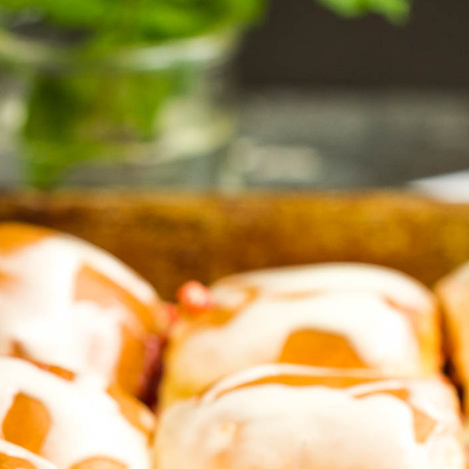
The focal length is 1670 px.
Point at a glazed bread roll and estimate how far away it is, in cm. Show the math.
Location: (313, 439)
Endpoints: (154, 445), (459, 436)
Apparent span = √((459 − 154)² + (445 − 436)²) = 305 px
Actual span ≈ 6.2 cm
Distance = focal length × actual span / apparent span = 1670 × 6.2 / 305 = 33.9 cm
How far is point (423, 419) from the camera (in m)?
0.34
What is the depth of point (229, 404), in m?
0.35
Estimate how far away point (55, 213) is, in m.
0.42
